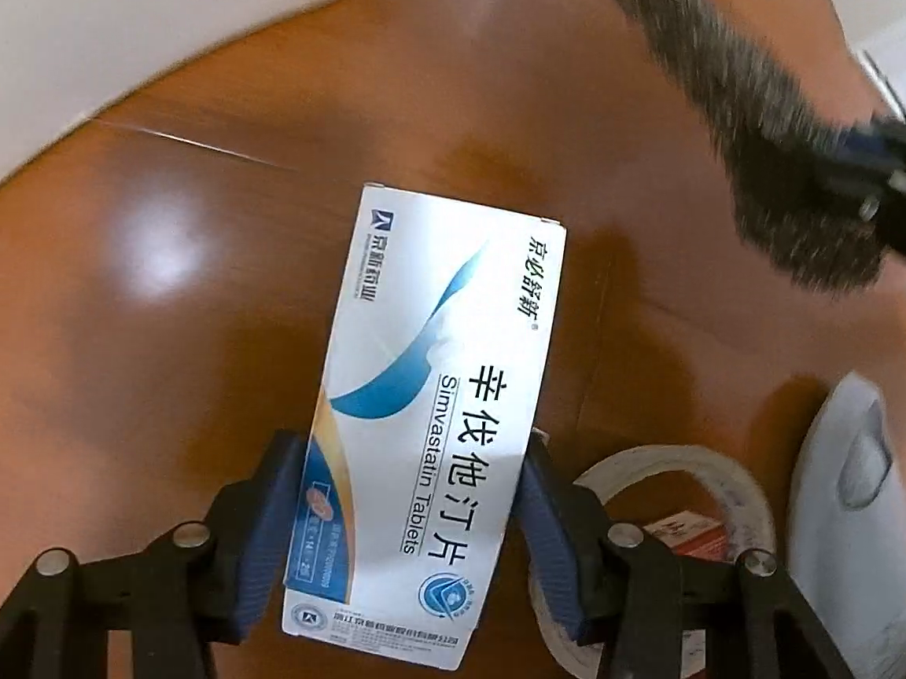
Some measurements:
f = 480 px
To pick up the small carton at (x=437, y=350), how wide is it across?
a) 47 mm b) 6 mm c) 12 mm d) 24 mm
a)
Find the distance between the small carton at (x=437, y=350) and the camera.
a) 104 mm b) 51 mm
a)
